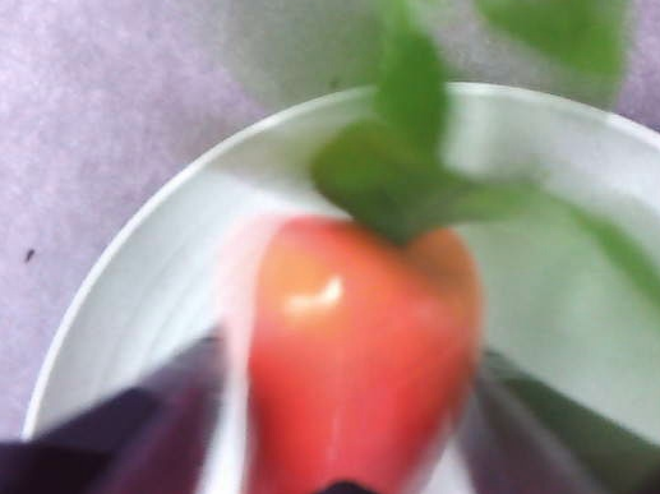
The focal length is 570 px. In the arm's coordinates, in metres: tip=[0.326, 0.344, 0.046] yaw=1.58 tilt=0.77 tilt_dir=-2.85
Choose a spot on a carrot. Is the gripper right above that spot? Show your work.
Carrot: pixel (351, 340)
Going straight down, the gripper lands at: (335, 333)
Error right in the image ≈ 0.010 m
Error up in the image ≈ -0.006 m
Image right, in the arm's axes = (cos(yaw), sin(yaw)) = (cos(1.58), sin(1.58)) = (-0.009, 1.000)
Image up, in the arm's axes = (-sin(yaw), cos(yaw)) = (-1.000, -0.009)
Move = error right × image right + error up × image up = 0.010 × (-0.009, 1.000) + (-0.006) × (-1.000, -0.009) = (0.006, 0.010) m
Goal = tip + move = (0.326, 0.344) + (0.006, 0.010) = (0.332, 0.354) m
Distance to move = √(0.006² + 0.010²) = 0.012 m
Lined up (within 0.02 m)? 0.012 < 0.02, so yes
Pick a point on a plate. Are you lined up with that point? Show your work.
Plate: pixel (133, 287)
Going straight down, the gripper lands at: (335, 333)
Error right in the image ≈ -0.076 m
Error up in the image ≈ 0.023 m
Image right, in the arm's axes = (cos(yaw), sin(yaw)) = (cos(1.58), sin(1.58)) = (-0.009, 1.000)
Image up, in the arm's axes = (-sin(yaw), cos(yaw)) = (-1.000, -0.009)
Move = error right × image right + error up × image up = -0.076 × (-0.009, 1.000) + 0.023 × (-1.000, -0.009) = (-0.022, -0.076) m
Goal = tip + move = (0.326, 0.344) + (-0.022, -0.076) = (0.304, 0.268) m
Distance to move = √((-0.022)² + (-0.076)²) = 0.079 m
Lined up (within 0.02 m)? 0.079 ≥ 0.02, so no
